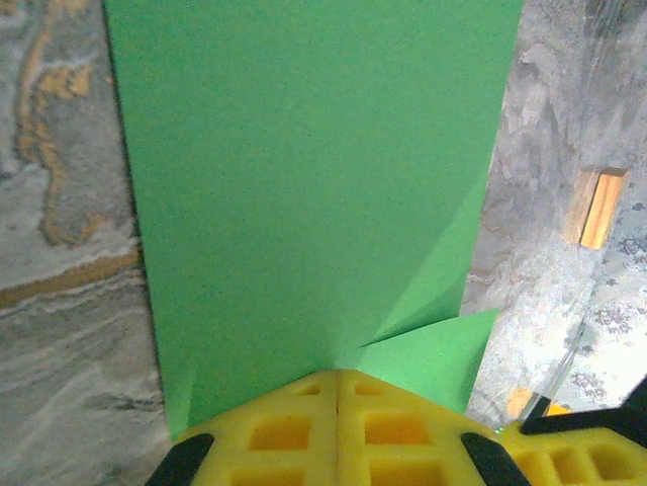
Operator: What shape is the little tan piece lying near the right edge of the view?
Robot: A narrow rectangular block
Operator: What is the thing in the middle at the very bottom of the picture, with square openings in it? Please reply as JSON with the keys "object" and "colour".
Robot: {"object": "gripper fingers", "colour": "yellow"}
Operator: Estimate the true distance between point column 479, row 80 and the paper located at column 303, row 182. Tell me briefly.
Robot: They're about 6.7 centimetres apart.
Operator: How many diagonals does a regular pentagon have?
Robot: A regular pentagon has five diagonals.
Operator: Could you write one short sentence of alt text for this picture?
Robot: A yellow gripper reaches over a green sheet lying on a grey marbled surface.
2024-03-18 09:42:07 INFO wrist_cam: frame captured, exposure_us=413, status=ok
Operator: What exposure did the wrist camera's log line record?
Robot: 413 microseconds
